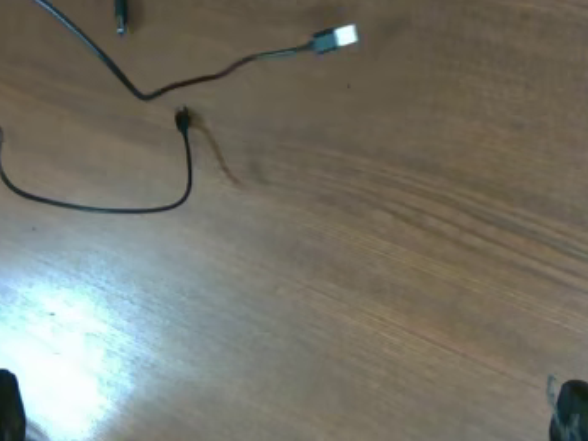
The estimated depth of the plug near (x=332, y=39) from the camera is 16.1 inches.
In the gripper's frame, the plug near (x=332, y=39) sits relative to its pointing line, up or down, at 0.4 inches up.
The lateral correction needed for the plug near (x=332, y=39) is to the right.
